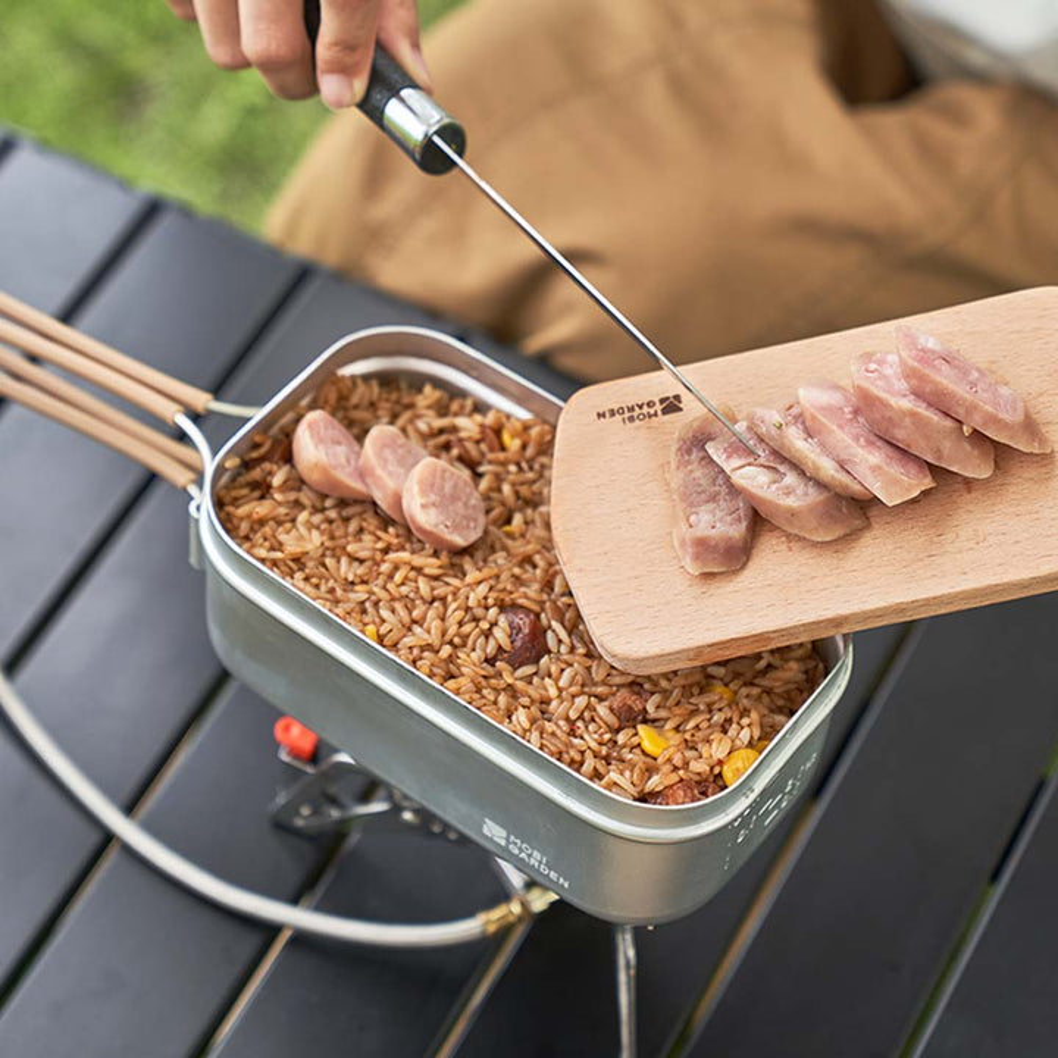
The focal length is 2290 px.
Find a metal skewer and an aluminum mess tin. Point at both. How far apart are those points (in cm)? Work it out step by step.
Metal skewer: at (585, 284), depth ≈ 62.7 cm
Aluminum mess tin: at (463, 738), depth ≈ 59.7 cm
Gap across the image ≈ 12.6 cm
Depth gap = 62.7 − 59.7 = 3.0 cm
Total distance = √(gap across the image² + depth gap²) = √(12.6² + 3.0²) = 13.0 cm
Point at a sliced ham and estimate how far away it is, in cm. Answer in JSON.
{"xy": [783, 490], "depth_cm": 60.7}
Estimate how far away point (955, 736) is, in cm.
78.4
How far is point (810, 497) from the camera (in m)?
0.604
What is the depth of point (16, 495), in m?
0.825
